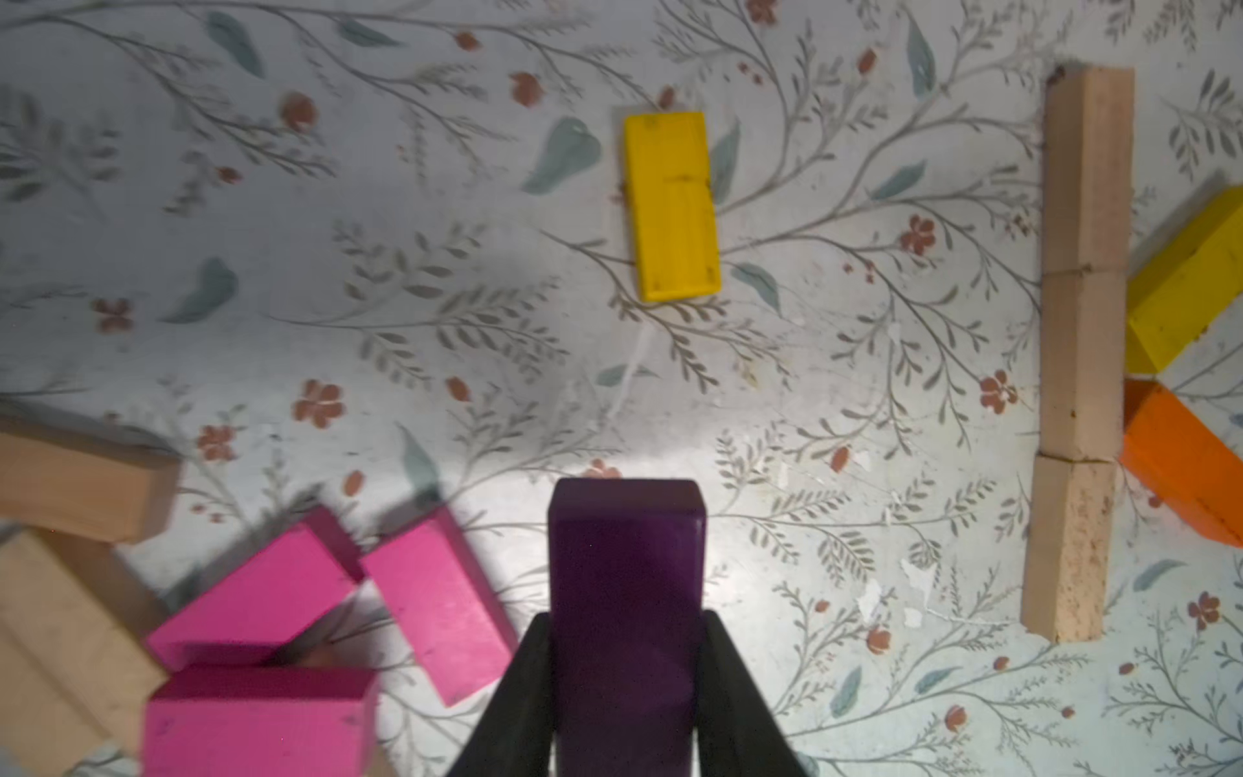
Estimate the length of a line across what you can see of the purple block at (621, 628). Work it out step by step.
Real size ≈ 2.5 cm
Opposite edges: (551, 628), (702, 628)
Size in the image = 702 - 551 = 151 px
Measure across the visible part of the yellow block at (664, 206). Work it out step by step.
Real size ≈ 2.9 cm
Opposite edges: (631, 210), (711, 202)
Size in the image = sqrt((711 - 631)^2 + (210 - 202)^2) = 80 px
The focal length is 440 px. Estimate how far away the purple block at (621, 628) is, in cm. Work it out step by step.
Distance = focal length * real size / size in the image = 440 * 2.5 / 151 = 7.3 cm
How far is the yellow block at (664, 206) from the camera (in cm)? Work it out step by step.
Distance = focal length * real size / size in the image = 440 * 2.9 / 80 = 15.9 cm
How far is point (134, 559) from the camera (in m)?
0.149
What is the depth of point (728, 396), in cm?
17.5
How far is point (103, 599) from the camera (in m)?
0.138
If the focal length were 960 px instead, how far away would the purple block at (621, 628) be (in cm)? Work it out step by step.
Distance = focal length * real size / size in the image = 960 * 2.5 / 151 = 15.9 cm
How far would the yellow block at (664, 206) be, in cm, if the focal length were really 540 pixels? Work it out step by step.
Distance = focal length * real size / size in the image = 540 * 2.9 / 80 = 19.6 cm
